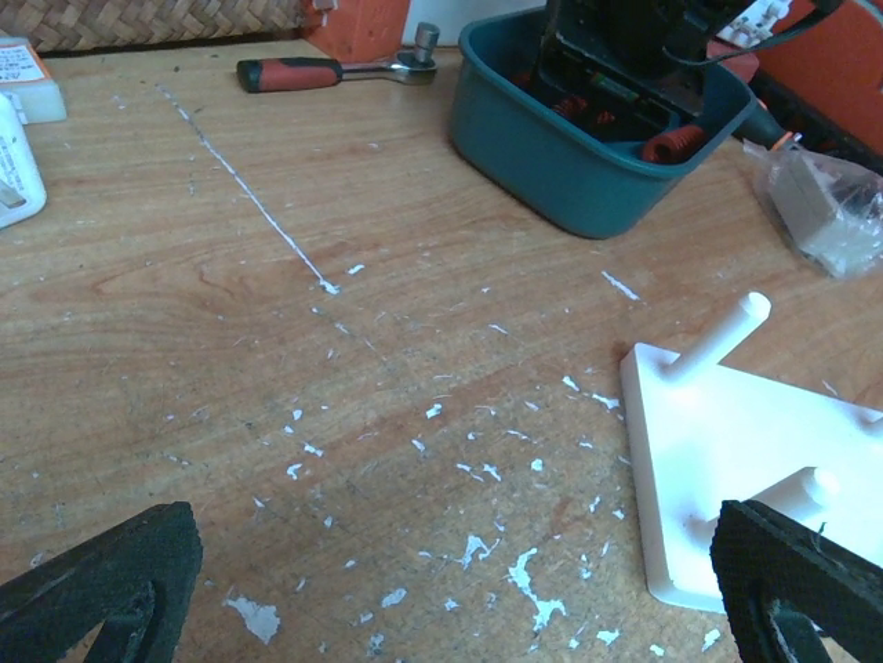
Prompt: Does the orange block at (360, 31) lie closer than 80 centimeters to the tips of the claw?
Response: Yes.

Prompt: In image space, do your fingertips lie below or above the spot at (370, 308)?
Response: In the camera image, the fingertips are below the spot at (370, 308).

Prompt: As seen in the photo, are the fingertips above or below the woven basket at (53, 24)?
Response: In the photo, the fingertips are below the woven basket at (53, 24).

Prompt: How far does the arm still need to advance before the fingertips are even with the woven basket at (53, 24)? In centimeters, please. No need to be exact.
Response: Around 25 centimeters to go.

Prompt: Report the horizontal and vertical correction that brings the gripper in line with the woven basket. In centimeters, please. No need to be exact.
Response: Move 21 centimeters left and 10 centimeters up.

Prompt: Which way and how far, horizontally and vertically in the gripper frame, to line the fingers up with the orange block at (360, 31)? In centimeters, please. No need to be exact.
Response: Go 7 centimeters left and 10 centimeters up.

